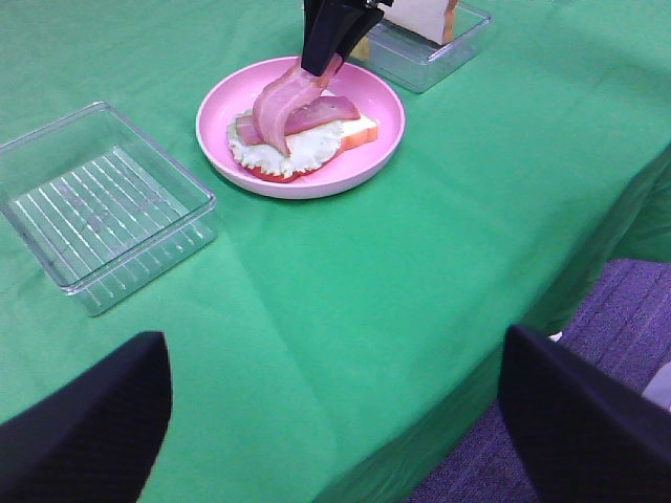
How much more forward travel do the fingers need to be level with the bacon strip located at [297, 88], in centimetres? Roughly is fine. ~39 centimetres
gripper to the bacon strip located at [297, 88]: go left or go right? left
